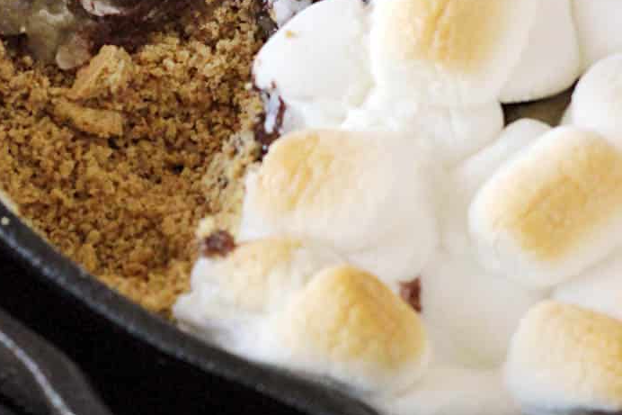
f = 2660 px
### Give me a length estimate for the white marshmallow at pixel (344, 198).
Roughly 2.0 cm.

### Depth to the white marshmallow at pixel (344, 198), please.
Roughly 27.3 cm.

